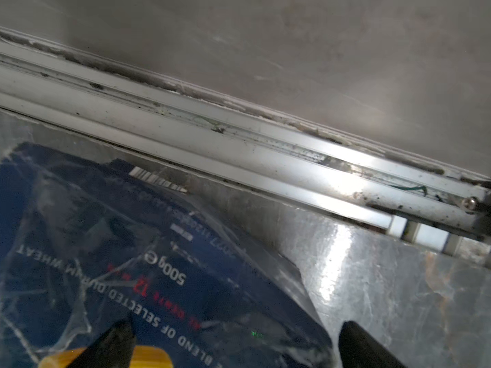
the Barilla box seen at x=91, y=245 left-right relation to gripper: left
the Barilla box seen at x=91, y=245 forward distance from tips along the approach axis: 0.4 in
